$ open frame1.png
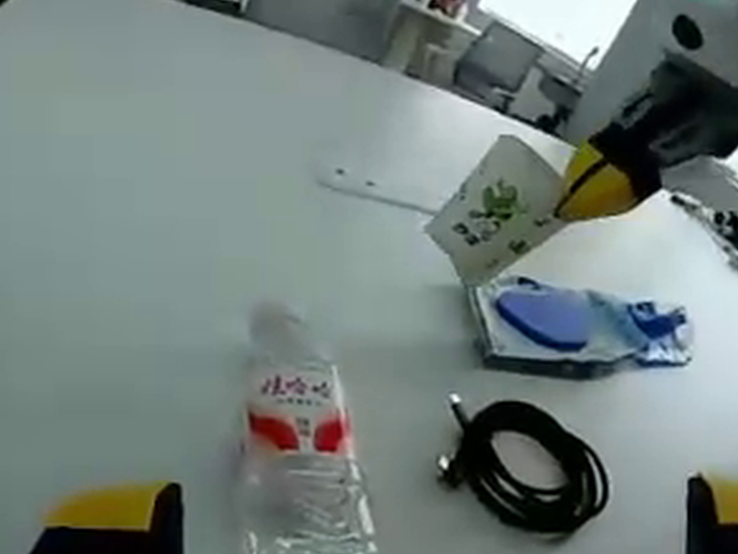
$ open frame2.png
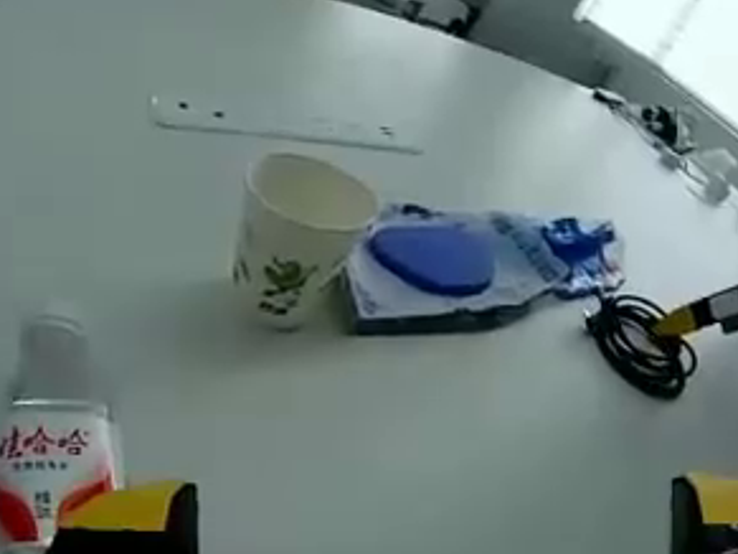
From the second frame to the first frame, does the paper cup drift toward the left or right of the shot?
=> Right.
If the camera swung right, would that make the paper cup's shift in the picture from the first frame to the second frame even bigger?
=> Yes.
